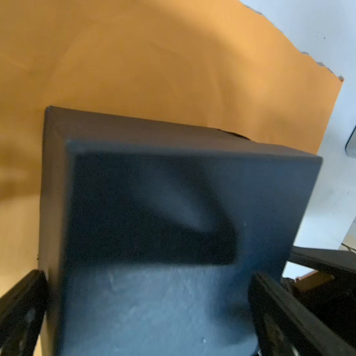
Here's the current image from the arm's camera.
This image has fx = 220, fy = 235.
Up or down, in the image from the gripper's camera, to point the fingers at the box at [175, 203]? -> Up
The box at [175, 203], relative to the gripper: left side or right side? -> Right
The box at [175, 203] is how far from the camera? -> 8 cm
